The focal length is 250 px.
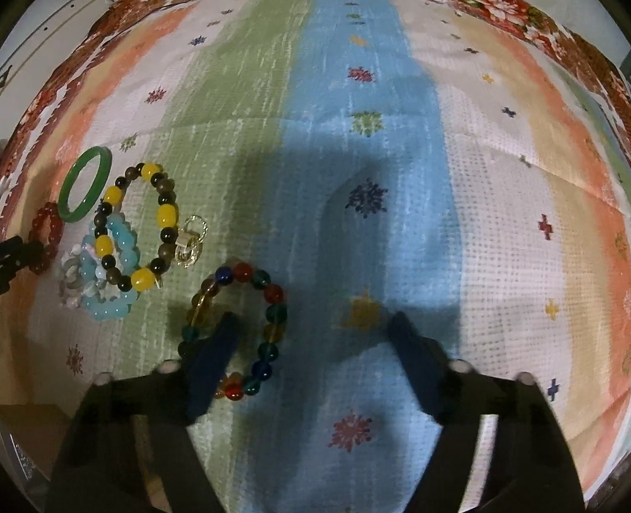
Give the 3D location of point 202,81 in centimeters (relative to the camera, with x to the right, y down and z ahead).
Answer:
(-10.1, -15.5, 16.7)

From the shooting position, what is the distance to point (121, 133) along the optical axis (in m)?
0.155

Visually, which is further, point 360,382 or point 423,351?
point 360,382

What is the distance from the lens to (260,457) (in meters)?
0.094

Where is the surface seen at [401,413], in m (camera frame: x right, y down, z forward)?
(0.041, 0.075, 0.098)

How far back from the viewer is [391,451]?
91 millimetres

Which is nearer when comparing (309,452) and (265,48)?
(309,452)

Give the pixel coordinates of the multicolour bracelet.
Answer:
(238, 330)

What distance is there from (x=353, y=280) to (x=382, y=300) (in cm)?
1.7

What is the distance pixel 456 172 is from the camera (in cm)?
13.4

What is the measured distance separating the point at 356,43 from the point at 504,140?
16.3 cm

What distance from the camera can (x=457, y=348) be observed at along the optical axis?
10.8 centimetres

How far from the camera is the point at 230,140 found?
0.475 feet

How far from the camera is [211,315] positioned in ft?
0.384

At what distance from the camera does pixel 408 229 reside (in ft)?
0.408

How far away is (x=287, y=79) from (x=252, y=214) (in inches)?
4.75

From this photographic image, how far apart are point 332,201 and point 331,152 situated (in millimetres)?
33
